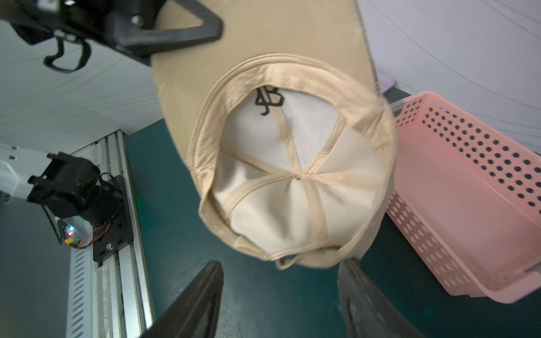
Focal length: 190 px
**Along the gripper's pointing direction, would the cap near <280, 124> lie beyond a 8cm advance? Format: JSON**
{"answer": true}

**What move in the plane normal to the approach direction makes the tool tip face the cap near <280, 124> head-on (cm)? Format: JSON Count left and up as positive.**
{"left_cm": -0.4, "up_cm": 3.2}

